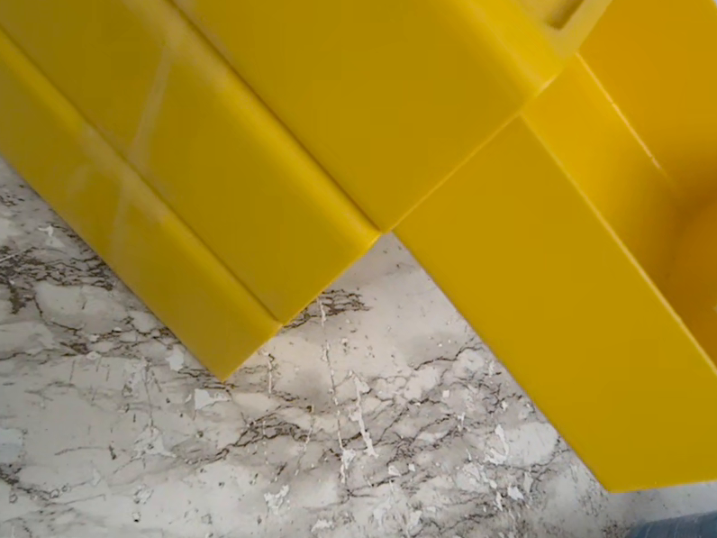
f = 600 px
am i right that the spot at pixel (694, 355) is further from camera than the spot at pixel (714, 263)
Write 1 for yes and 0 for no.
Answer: 0
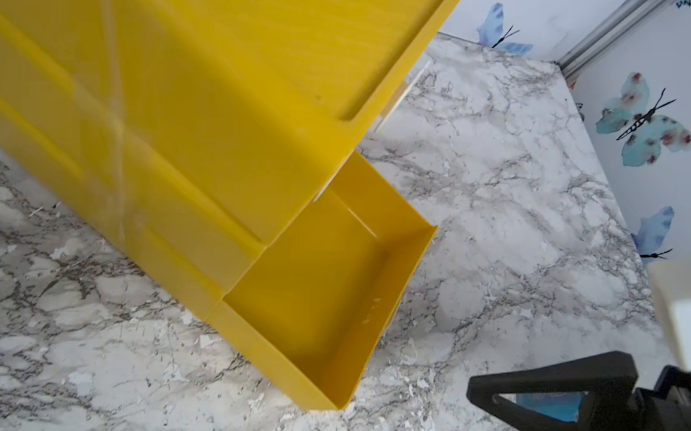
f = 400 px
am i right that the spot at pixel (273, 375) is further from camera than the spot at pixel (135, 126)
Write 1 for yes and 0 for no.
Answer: 1
